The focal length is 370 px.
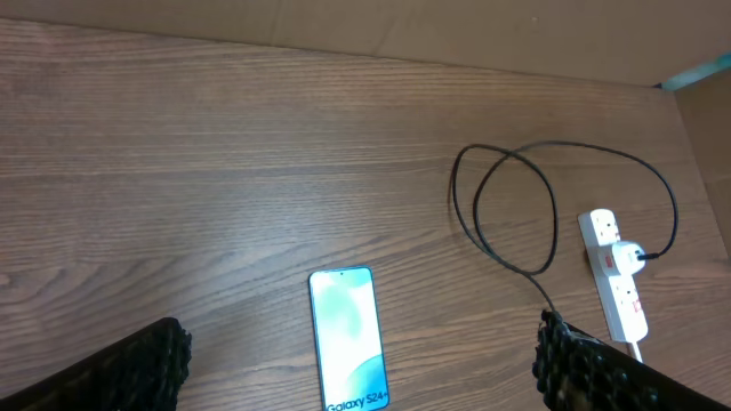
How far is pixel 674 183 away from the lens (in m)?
0.75

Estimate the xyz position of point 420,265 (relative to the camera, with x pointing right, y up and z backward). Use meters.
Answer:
(0.070, -0.077, -0.481)

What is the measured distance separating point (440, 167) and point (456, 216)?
0.07m

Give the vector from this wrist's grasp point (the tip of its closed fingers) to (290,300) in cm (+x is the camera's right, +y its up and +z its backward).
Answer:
(-8.3, -7.1, -31.4)

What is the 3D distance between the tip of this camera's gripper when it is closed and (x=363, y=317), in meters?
0.34

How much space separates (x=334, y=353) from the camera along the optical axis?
40.7 centimetres

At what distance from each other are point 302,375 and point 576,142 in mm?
596

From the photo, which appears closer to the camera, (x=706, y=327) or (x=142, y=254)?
(x=142, y=254)

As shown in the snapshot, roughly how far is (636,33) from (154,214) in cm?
74.0

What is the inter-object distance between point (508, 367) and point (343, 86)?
1.442 feet

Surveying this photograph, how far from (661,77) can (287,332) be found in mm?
882

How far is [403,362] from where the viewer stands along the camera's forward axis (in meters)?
0.44

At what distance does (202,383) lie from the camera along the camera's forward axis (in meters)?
0.36

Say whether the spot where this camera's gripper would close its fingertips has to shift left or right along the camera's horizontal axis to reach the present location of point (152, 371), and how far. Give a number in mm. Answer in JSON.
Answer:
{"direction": "left", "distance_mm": 47}

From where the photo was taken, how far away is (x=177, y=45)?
1.408 feet

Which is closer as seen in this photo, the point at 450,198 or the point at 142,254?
the point at 142,254

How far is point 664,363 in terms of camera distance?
24.13 inches

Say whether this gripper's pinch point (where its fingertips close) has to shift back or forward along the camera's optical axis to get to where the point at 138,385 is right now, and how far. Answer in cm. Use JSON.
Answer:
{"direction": "back", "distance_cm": 1.7}

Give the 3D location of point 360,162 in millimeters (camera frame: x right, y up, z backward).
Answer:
(-8, 56, -483)

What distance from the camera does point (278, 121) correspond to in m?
0.45

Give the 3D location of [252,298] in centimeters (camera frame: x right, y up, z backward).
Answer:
(-12.1, -9.9, -39.5)

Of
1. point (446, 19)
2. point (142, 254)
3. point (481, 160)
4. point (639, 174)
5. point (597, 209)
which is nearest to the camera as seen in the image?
point (142, 254)

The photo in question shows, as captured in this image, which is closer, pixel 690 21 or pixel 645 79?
pixel 690 21

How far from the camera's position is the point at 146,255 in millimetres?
367

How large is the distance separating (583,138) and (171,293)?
0.69m

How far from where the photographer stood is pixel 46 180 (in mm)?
350

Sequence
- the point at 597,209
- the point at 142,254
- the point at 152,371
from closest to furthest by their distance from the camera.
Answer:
the point at 152,371
the point at 142,254
the point at 597,209
